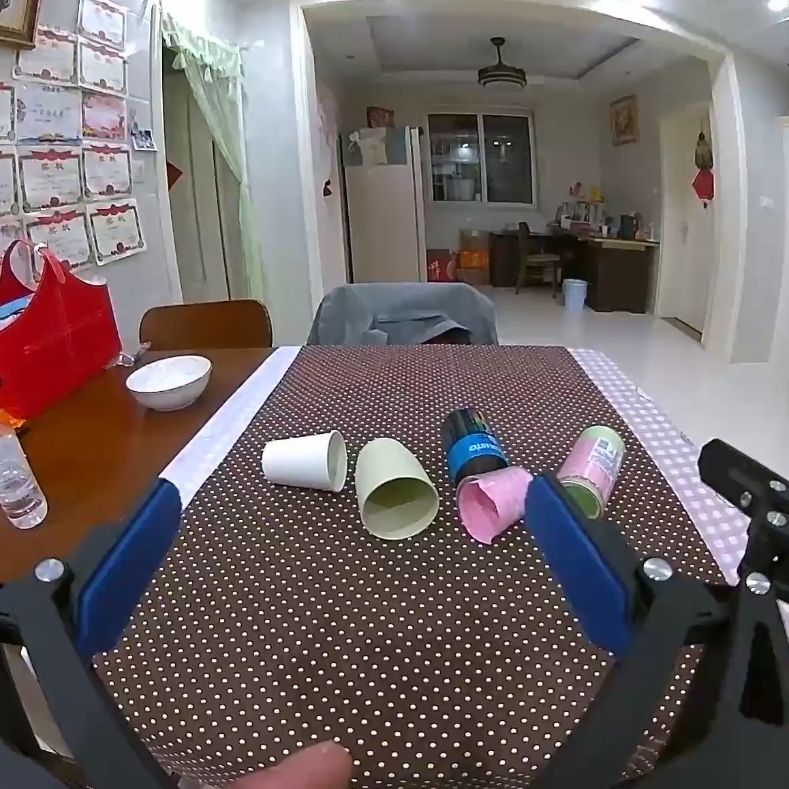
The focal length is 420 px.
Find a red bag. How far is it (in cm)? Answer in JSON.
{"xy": [62, 340], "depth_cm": 78.8}
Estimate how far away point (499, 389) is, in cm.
70.7
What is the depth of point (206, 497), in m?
0.48
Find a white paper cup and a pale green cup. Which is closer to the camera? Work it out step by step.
White paper cup: pixel (315, 460), depth ≈ 46.1 cm
Pale green cup: pixel (383, 475), depth ≈ 39.1 cm
Depths: 39.1 < 46.1
Closer: pale green cup
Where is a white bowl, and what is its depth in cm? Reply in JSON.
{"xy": [176, 389], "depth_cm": 68.1}
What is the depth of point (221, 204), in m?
2.34
